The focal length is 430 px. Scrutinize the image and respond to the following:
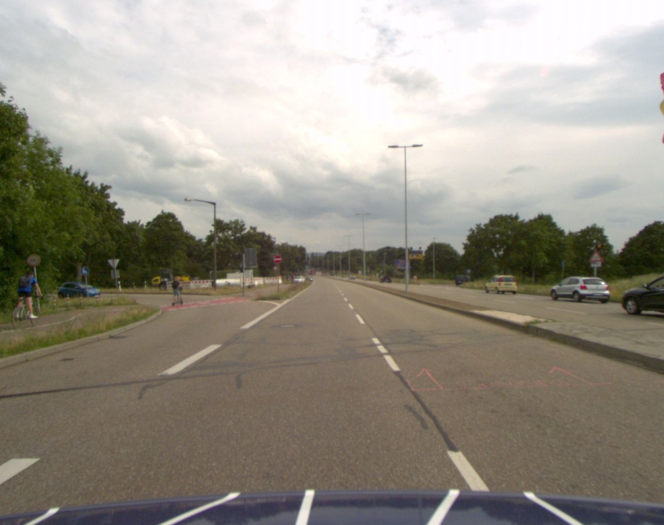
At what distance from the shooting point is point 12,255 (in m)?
15.8

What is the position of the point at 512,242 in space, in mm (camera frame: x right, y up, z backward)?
(30887, 3374, -75982)

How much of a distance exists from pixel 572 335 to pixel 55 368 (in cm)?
997

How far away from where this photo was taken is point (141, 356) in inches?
361

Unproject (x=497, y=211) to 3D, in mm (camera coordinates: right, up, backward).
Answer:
(29373, 8950, -79070)

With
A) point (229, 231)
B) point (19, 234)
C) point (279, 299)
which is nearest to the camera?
point (19, 234)

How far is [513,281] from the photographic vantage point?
34.5 m

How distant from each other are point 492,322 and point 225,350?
716 cm

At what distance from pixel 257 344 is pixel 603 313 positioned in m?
12.3

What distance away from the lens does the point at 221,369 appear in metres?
7.59

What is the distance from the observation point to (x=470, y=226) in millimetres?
77381

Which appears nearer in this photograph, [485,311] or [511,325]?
[511,325]

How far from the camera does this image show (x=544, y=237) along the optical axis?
72861 millimetres

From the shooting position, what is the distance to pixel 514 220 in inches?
2897

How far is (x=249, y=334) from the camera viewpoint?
40.0 feet

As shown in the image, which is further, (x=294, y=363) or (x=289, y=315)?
(x=289, y=315)

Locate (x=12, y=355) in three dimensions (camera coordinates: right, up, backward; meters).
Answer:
(-6.42, -1.85, -8.12)

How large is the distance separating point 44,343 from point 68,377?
319cm

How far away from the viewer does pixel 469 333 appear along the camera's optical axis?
32.6 feet

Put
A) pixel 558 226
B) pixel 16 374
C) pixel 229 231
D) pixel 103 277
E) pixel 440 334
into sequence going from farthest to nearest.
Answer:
1. pixel 558 226
2. pixel 229 231
3. pixel 103 277
4. pixel 440 334
5. pixel 16 374

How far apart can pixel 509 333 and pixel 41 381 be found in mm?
9253

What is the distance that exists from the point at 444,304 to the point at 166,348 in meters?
11.2

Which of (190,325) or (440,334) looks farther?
(190,325)
